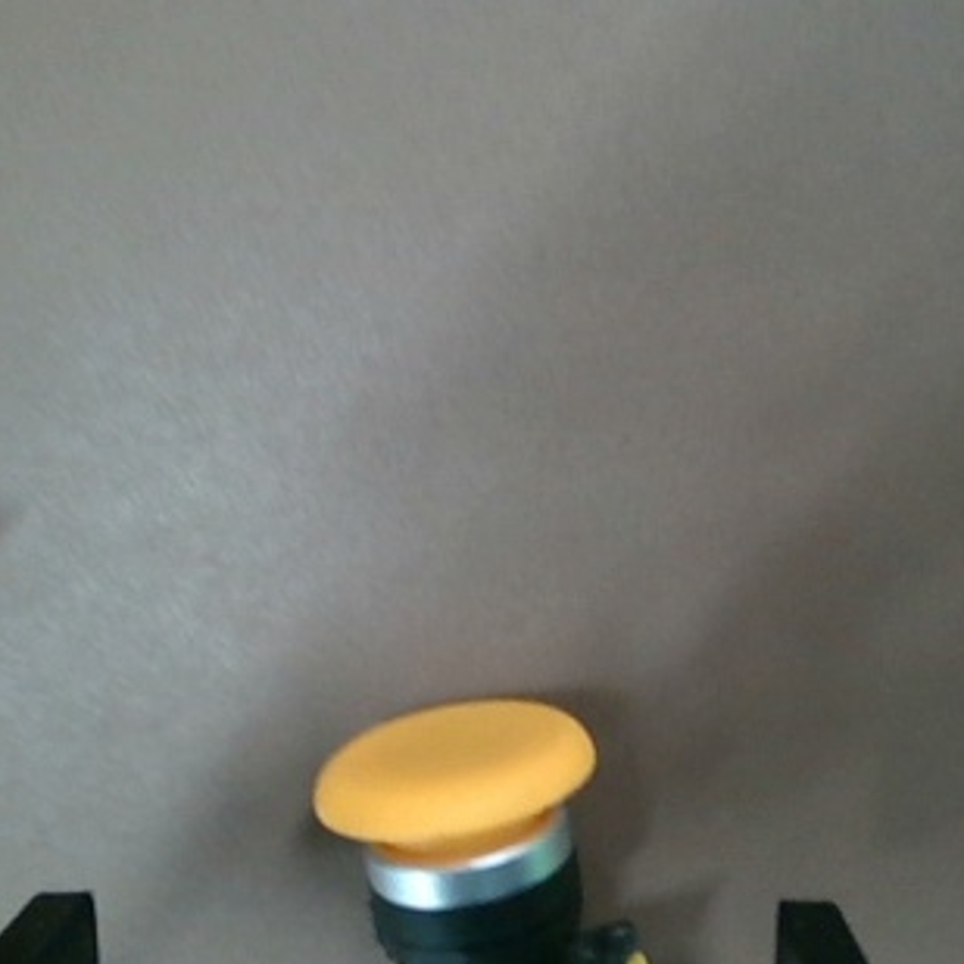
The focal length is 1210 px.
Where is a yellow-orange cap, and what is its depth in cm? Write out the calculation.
Location: (469, 775)
Edge pixels: (317, 794), (593, 763)
Apparent span = sqrt((593 - 317)^2 + (794 - 763)^2) = 278 px
Actual span ≈ 3.6 cm
Depth = focal length * actual span / apparent span = 1210 * 3.6 / 278 = 15.7 cm
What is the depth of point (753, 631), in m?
0.180
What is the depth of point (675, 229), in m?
0.176
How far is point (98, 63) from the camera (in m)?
0.179
